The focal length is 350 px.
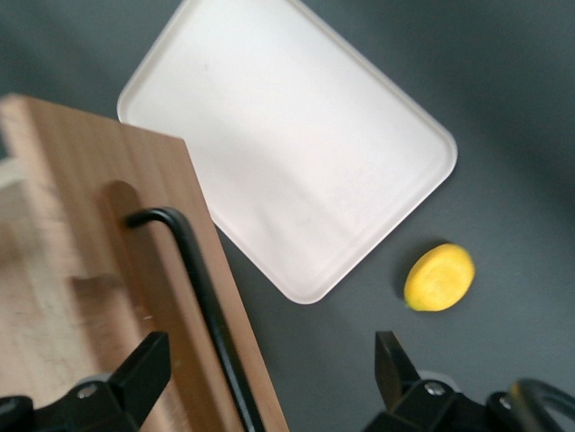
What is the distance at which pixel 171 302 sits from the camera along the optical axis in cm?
20.2

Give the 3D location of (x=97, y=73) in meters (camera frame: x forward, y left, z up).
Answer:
(0.492, 0.268, 0.202)

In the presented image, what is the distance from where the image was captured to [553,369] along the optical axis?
38.7cm

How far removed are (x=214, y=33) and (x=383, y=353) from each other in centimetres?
44.5

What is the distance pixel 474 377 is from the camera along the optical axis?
1.341 ft

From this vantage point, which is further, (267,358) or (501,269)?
(267,358)

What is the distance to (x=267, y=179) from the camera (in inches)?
17.50

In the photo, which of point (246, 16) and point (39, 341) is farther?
point (246, 16)

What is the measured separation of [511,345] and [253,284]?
0.32 metres

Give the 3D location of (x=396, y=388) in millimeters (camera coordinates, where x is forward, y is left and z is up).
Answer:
(105, -33, -53)

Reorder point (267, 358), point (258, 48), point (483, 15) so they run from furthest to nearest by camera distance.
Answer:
point (267, 358) → point (258, 48) → point (483, 15)

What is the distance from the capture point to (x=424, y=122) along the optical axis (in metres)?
0.39

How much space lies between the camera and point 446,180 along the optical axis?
394 millimetres

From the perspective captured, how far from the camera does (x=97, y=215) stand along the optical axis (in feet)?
0.57

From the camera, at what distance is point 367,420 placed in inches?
17.58

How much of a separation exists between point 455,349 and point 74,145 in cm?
43.4

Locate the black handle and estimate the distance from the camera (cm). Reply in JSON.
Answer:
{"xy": [201, 299], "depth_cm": 18.1}

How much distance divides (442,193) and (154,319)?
1.102 feet
